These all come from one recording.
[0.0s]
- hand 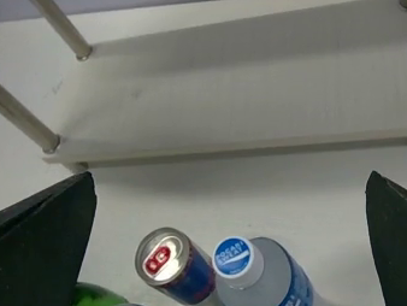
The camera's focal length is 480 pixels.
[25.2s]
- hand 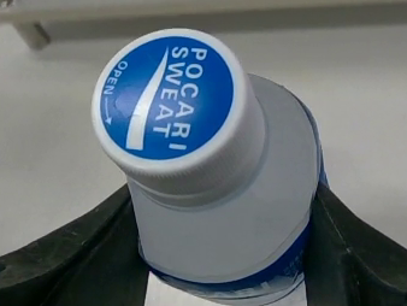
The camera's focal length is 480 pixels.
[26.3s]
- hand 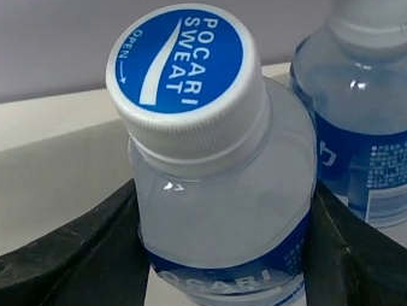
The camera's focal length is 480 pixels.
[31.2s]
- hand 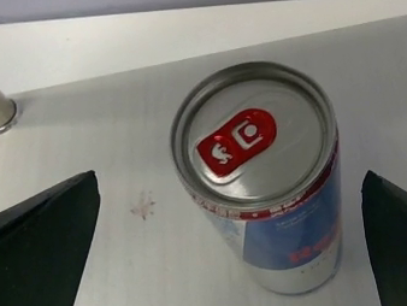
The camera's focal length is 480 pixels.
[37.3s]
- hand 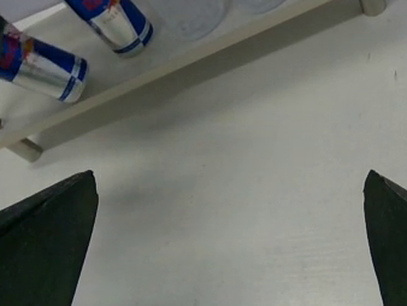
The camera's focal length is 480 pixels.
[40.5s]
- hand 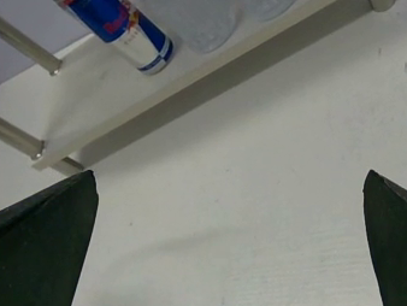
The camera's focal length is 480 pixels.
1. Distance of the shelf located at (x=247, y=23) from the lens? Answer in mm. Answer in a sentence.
It's 495mm away.
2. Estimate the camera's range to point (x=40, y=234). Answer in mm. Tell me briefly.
Depth: 114mm.
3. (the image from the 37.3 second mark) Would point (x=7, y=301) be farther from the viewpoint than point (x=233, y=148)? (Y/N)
N
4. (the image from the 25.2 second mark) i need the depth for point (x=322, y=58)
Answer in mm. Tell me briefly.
435mm from the camera.
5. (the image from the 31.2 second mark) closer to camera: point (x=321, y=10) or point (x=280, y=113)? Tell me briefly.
Going with point (x=280, y=113).
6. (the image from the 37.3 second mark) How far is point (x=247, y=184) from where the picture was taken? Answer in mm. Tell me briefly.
Around 447mm.
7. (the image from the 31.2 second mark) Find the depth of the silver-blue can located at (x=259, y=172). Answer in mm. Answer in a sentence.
I'd say 137mm.
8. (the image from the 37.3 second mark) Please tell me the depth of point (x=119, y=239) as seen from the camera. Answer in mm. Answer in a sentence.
I'd estimate 497mm.
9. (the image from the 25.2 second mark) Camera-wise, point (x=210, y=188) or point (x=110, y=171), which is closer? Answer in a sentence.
The closer one is point (x=210, y=188).
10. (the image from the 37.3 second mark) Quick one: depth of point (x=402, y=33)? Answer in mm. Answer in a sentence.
It's roughly 437mm from the lens.
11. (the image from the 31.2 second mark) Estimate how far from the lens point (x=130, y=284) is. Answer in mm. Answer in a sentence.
The camera is 271mm from point (x=130, y=284).
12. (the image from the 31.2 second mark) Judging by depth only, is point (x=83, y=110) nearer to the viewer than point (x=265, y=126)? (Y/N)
N
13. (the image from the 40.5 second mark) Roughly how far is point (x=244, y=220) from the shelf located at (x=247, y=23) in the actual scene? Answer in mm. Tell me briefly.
roughly 206mm
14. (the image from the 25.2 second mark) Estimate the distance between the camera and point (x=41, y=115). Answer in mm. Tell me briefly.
Approximately 473mm.
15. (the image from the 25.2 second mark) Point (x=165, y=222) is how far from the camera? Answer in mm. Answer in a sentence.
It's roughly 115mm from the lens.
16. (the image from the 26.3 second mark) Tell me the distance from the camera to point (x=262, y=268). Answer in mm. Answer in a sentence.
That's 115mm.
